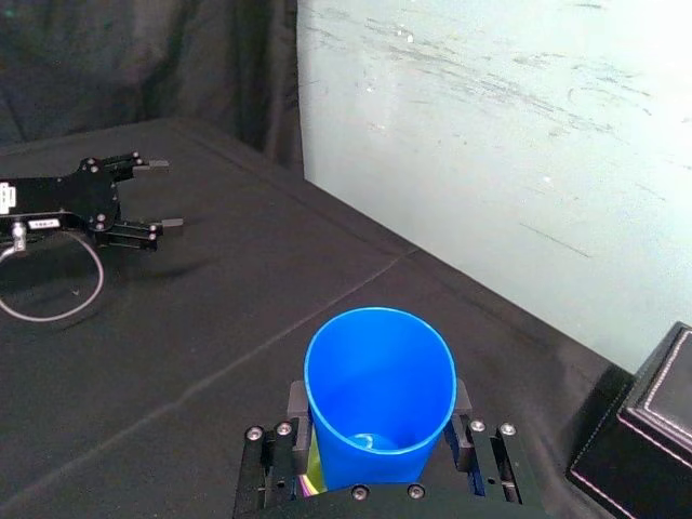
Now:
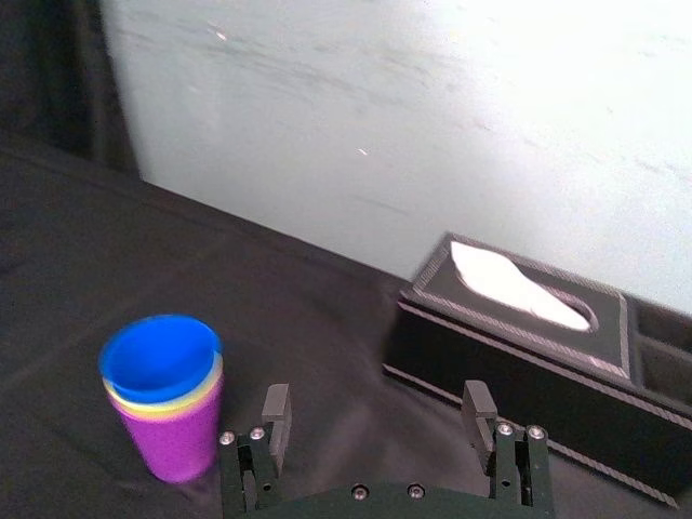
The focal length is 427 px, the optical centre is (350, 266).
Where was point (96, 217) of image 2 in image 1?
[272, 222]
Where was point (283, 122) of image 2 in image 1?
[459, 135]
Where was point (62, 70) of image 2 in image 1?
[254, 65]
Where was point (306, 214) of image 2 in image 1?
[464, 233]
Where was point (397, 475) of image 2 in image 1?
out of view
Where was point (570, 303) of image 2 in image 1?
out of view
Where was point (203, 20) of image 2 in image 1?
[394, 21]
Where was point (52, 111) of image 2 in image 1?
[239, 103]
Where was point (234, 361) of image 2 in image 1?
hidden
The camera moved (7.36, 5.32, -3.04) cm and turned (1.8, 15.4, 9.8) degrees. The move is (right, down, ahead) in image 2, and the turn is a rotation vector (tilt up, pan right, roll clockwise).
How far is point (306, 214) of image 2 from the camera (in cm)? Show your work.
Same point in image 1: (464, 233)
Lens distortion: small
Corrected for the turn = (464, 233) rotated by (-1.8, -15.4, -9.8) degrees = (341, 239)
Parallax in x = 341 - 306 = 35 px
Pixels from centre = 341 - 350 = -9 px
Depth = (focal length * move right - pixels from centre * move ahead) / parallax = (427 * 7.36 - (-9) * (-3.04)) / 35 = (3142.72 - 27.36) / 35 = 3115.36 / 35 = 89.0 cm
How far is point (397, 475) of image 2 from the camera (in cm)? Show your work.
Same point in image 1: out of view, so can't triangulate
Depth by eye ≈ 31.4 cm
